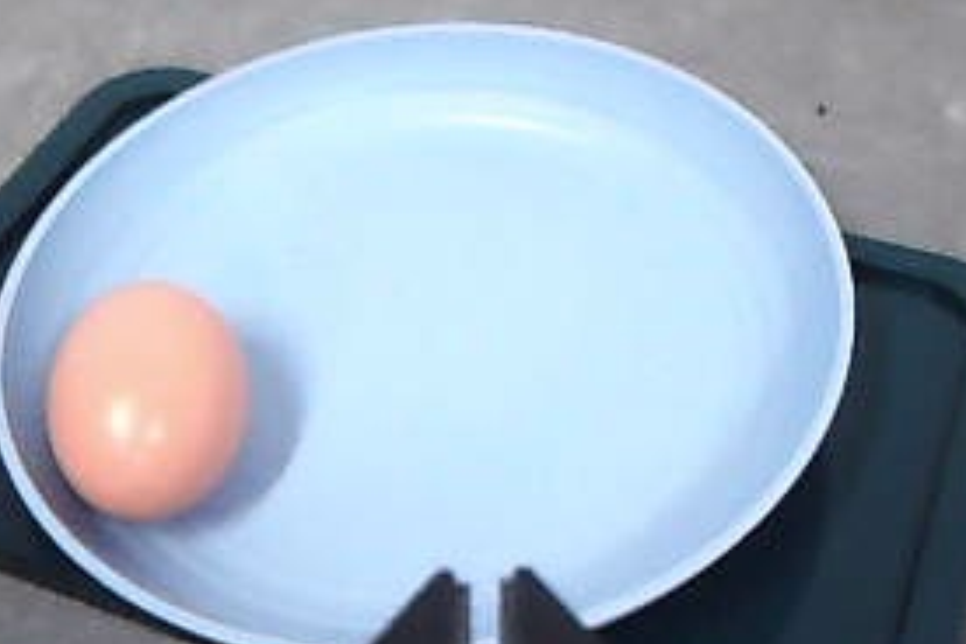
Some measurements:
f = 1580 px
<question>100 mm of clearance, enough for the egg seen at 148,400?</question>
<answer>yep</answer>
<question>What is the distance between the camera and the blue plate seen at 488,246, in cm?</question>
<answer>40.5 cm</answer>
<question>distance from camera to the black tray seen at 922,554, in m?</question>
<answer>0.342 m</answer>
